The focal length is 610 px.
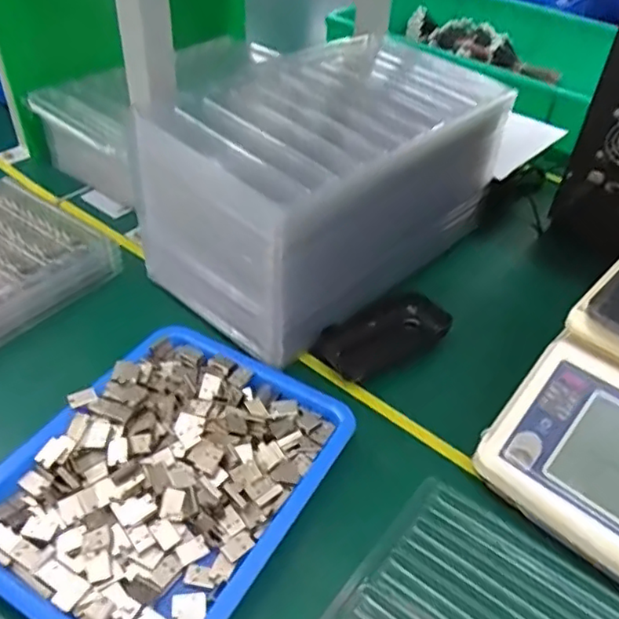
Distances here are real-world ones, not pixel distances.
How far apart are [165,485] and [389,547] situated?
144 mm

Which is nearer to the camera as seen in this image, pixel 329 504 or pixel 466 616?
pixel 466 616

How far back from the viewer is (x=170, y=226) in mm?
494

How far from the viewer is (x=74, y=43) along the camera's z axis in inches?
53.02

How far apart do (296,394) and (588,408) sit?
19.0 cm

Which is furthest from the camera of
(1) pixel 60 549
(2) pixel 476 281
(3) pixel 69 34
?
(3) pixel 69 34

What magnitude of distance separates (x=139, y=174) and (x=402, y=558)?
0.340m

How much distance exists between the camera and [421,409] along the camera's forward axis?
666 millimetres

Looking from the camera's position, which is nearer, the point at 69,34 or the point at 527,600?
the point at 527,600

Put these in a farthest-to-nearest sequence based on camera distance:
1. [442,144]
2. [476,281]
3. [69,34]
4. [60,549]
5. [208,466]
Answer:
1. [69,34]
2. [476,281]
3. [442,144]
4. [208,466]
5. [60,549]

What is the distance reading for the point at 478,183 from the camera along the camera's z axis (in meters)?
0.574

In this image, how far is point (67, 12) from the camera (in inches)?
47.88

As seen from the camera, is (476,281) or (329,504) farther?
(476,281)

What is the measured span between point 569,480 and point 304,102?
0.479m

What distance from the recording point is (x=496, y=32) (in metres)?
0.935

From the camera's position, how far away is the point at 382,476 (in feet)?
1.369

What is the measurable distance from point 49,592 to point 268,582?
12.4cm

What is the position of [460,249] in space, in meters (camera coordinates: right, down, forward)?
(0.157, -0.062, 0.645)

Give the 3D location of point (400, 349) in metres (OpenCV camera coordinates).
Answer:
(0.075, 0.033, 0.504)

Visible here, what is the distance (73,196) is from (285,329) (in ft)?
1.091

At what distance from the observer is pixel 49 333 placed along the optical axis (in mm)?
500

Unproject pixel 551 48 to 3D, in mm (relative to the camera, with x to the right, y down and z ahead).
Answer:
(364, -392, 938)

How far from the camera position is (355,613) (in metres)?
0.343
